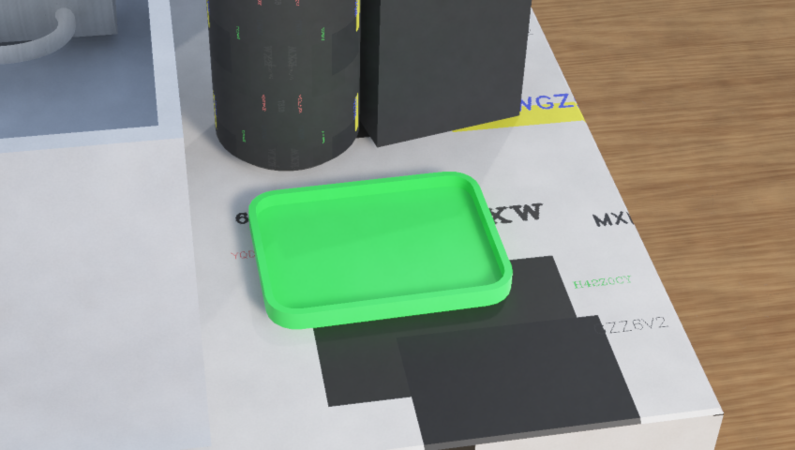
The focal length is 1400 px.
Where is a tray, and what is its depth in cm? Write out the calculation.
Location: (377, 249)
Edges: (257, 263), (497, 233)
Span in pixels = sqrt((497 - 257)^2 + (263 - 233)^2) = 242 px
True span ≈ 12.3 cm
Depth = focal length * true span / span in pixels = 1400 * 12.3 / 242 = 71.2 cm
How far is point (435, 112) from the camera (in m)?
0.775
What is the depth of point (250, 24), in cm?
69.3
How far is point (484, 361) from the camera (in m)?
0.656
